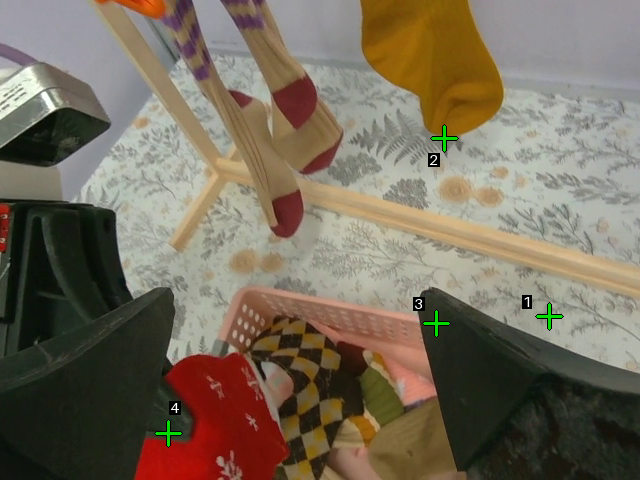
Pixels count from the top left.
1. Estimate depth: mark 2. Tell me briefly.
The depth is 0.594 m.
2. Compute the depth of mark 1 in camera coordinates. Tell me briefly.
Depth: 0.453 m.
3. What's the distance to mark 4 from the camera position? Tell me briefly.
Roughly 0.195 m.
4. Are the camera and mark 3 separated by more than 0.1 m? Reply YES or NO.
YES
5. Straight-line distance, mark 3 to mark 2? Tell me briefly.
About 0.505 m.
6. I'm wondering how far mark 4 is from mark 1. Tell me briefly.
0.400 m or so.
